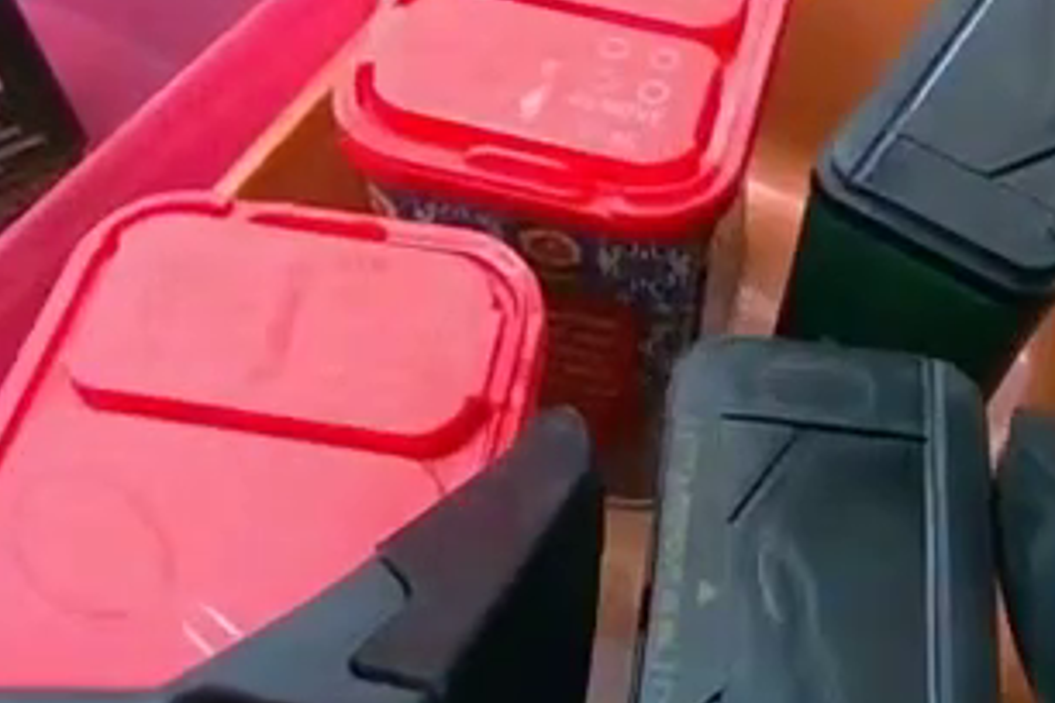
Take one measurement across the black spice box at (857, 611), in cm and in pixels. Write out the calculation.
Physical size ≈ 2.9 cm
Opposite edges: (649, 611), (994, 611)
Size in the image = 994 - 649 = 345 px
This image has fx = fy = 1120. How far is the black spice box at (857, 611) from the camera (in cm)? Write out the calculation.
Distance = focal length * physical size / size in the image = 1120 * 2.9 / 345 = 9.4 cm
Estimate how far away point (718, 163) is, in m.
0.123
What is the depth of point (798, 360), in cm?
10.7
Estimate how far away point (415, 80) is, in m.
0.123
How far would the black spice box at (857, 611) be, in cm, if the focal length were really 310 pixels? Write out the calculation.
Distance = focal length * physical size / size in the image = 310 * 2.9 / 345 = 2.6 cm
